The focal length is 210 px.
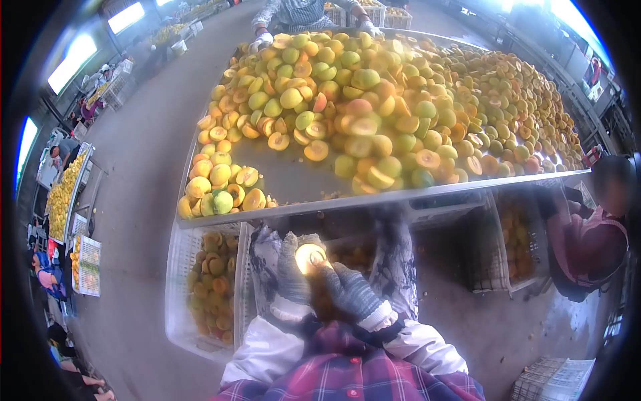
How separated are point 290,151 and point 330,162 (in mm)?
123

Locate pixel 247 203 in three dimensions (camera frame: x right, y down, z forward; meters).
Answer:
(-0.206, -0.009, 0.483)

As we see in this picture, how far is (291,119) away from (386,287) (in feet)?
1.742

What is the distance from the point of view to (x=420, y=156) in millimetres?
460

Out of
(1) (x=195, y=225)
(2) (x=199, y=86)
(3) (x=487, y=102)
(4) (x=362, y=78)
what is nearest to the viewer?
(1) (x=195, y=225)

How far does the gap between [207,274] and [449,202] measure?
0.964m

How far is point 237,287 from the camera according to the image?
0.563 m

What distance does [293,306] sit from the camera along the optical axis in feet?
0.983

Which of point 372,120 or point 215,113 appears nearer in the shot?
point 372,120

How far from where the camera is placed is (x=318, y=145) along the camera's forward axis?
54.5 cm

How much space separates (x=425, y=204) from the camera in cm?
63.4

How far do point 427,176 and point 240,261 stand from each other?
59.3 centimetres

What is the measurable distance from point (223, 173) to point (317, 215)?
19.53 inches

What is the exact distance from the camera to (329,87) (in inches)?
21.58

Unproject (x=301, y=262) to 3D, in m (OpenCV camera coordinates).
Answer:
(-0.050, 0.096, 0.345)

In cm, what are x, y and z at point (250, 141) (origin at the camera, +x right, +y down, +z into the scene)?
(-26.2, -21.4, 61.6)

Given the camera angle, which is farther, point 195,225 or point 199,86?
point 199,86

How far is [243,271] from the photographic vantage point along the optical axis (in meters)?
0.617

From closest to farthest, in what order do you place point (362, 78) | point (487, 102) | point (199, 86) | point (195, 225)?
1. point (195, 225)
2. point (362, 78)
3. point (487, 102)
4. point (199, 86)

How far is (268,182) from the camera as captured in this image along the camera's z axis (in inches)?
21.88

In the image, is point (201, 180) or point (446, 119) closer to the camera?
point (201, 180)

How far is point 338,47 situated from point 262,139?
15.85 inches

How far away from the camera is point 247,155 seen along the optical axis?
60.4 centimetres
